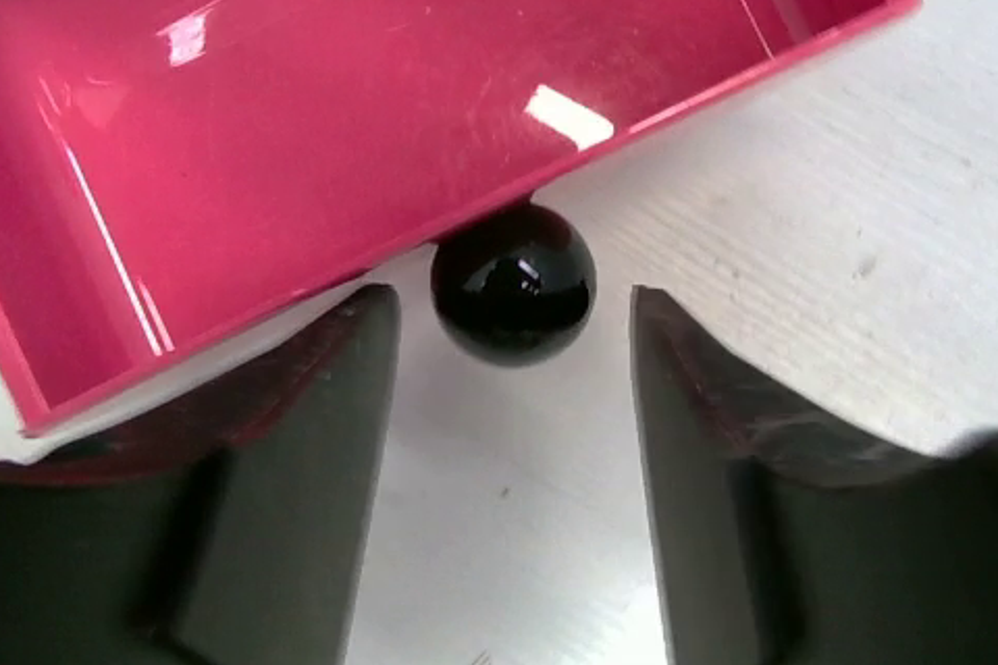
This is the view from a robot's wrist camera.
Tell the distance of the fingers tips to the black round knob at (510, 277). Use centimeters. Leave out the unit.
0.5
